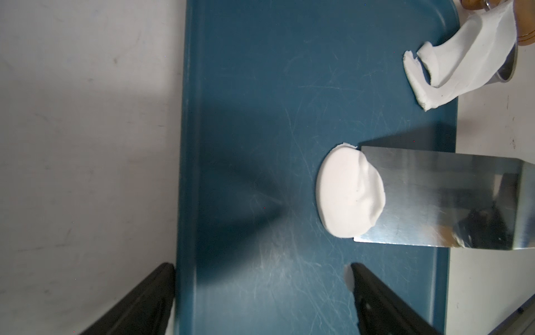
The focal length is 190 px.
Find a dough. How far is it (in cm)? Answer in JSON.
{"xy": [350, 189], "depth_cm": 14.4}
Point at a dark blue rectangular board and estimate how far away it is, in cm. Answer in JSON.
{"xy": [296, 84], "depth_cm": 12.5}
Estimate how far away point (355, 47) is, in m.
0.147
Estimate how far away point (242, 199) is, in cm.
11.3
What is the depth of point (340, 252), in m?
0.146
